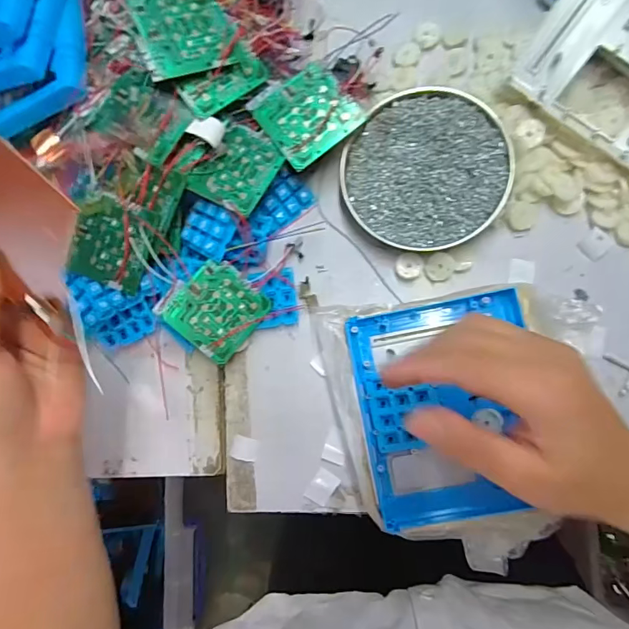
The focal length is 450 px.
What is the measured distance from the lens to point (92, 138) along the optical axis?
37.5 centimetres

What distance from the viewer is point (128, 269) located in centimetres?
38.3

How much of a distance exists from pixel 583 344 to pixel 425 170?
19.6 centimetres

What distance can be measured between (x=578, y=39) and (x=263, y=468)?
1.414 ft

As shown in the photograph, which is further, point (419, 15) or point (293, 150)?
point (419, 15)

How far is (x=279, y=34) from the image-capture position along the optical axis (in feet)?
1.361

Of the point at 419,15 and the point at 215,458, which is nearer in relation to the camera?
the point at 215,458

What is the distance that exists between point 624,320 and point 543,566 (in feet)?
1.118

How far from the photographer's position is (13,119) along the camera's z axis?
0.390 m

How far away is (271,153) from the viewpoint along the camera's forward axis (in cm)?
39.0

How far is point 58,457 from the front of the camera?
0.253 metres

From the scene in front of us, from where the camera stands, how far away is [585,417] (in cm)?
19.3

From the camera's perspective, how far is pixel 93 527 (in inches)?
10.94

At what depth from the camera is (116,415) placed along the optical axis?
0.404 meters

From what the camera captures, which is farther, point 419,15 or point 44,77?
point 419,15

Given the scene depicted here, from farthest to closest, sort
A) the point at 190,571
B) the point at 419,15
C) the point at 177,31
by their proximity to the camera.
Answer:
1. the point at 190,571
2. the point at 419,15
3. the point at 177,31

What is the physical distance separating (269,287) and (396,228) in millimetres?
122

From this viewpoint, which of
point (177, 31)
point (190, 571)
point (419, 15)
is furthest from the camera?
point (190, 571)

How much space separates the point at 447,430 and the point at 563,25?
13.96 inches

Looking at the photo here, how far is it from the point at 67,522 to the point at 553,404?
10.75 inches

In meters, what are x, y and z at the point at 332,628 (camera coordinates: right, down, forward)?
(0.013, 0.236, 0.313)

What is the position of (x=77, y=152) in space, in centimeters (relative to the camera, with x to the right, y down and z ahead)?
(-19.7, -13.0, 38.3)

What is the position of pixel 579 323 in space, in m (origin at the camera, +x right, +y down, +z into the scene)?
(0.211, 0.010, 0.364)
